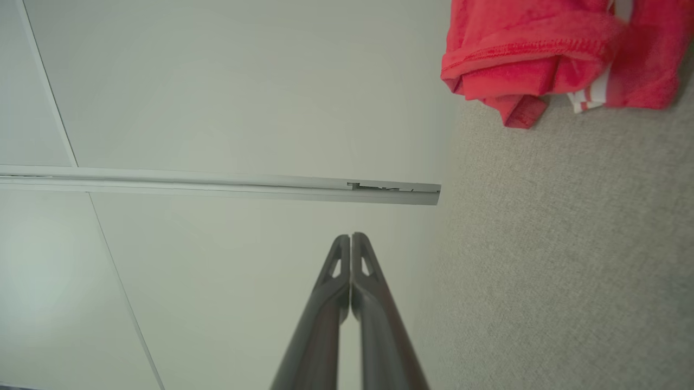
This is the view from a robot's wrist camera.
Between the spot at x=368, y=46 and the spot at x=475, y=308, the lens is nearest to the spot at x=475, y=308.
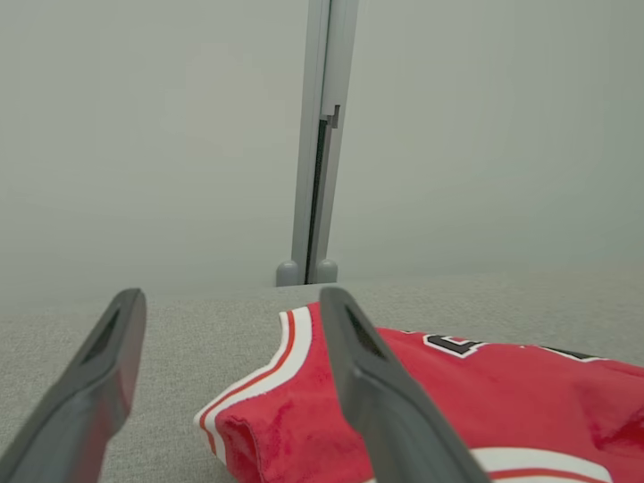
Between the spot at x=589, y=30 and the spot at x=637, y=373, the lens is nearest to the spot at x=637, y=373.
